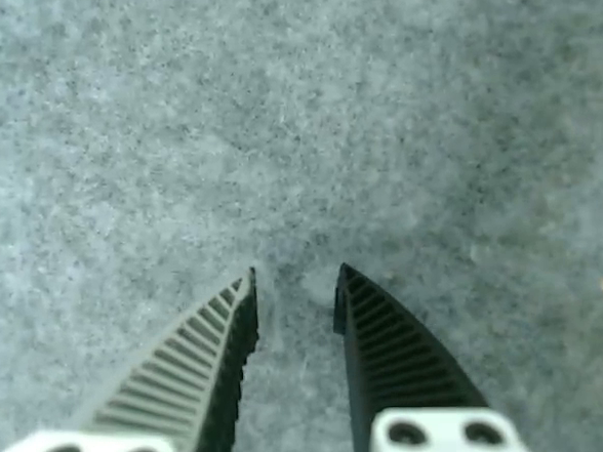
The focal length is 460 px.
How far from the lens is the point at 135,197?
0.451 ft

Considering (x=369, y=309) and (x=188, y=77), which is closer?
(x=369, y=309)

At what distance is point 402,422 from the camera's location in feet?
0.252

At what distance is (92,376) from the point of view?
0.141m

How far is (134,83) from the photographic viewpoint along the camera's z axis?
0.135 metres

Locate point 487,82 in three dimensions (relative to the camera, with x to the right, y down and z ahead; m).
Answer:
(0.054, -0.042, 0.135)

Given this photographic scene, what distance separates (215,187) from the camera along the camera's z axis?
13.7cm

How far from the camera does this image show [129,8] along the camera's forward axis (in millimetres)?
134

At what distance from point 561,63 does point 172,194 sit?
0.120m

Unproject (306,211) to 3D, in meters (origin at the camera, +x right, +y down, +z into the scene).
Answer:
(0.001, -0.004, 0.138)

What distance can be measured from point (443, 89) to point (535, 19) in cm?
3.3

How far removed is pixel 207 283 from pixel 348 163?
0.055 meters

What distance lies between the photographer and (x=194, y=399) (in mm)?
85

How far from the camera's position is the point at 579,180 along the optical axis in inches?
5.41

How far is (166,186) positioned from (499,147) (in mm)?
99

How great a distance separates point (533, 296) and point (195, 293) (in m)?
0.102

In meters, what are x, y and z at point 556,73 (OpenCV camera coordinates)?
(0.075, -0.045, 0.135)

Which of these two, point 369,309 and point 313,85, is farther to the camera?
point 313,85

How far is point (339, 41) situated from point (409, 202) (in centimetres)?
5.1

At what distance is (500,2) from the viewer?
0.440 ft

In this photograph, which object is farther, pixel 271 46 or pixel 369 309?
pixel 271 46
